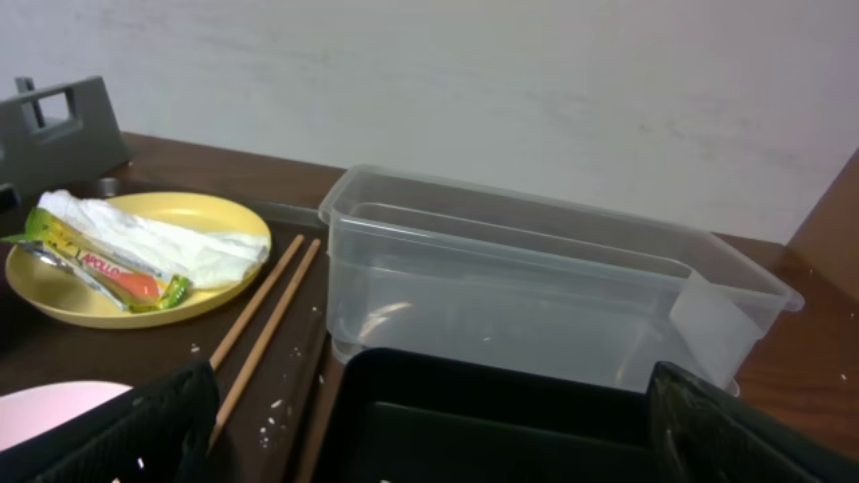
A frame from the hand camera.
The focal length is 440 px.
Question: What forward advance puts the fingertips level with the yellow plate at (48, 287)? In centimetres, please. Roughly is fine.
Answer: Estimated 20 centimetres.

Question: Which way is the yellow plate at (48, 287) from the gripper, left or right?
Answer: Confirmed: left.

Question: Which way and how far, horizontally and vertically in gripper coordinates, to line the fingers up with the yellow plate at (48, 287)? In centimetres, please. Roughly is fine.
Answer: The gripper should go 28 centimetres left and 9 centimetres down.

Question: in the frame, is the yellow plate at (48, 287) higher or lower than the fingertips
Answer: In the frame, the yellow plate at (48, 287) appears higher than the fingertips.

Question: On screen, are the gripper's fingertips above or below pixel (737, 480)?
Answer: In the picture, the gripper's fingertips are above pixel (737, 480).

